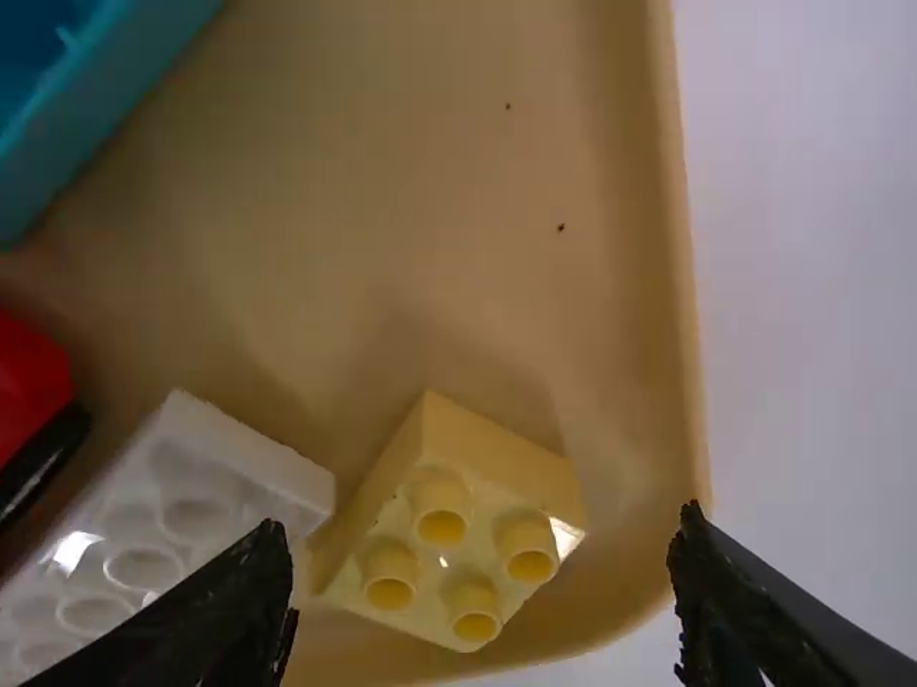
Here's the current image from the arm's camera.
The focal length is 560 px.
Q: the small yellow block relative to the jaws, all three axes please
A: About 0.1 centimeters to the right, 0.5 centimeters up and 0.0 centimeters forward.
